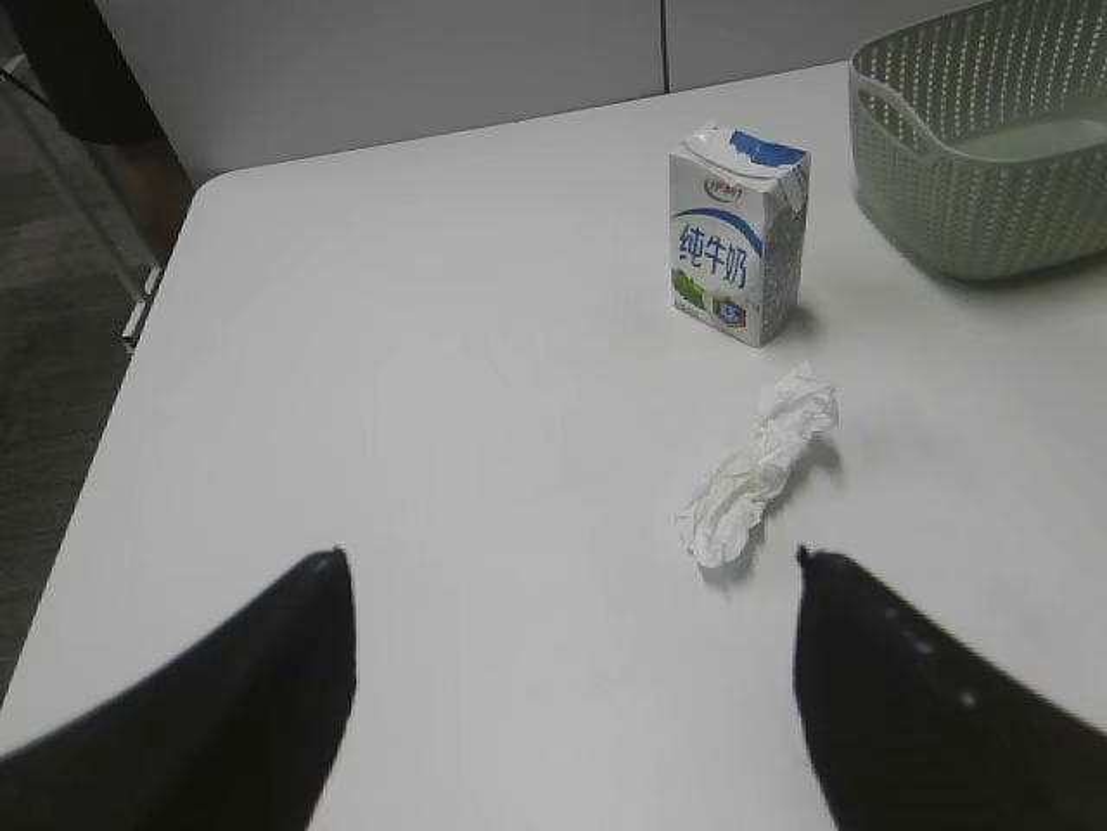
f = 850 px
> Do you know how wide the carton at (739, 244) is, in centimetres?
Looks like 6.9 cm.
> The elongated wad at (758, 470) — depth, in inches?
Looks like 15.3 in.
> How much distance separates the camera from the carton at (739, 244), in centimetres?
42.7 cm.
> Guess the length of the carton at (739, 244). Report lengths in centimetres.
Maybe 10.9 cm.
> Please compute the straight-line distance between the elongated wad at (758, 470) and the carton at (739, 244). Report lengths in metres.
approx 0.116 m
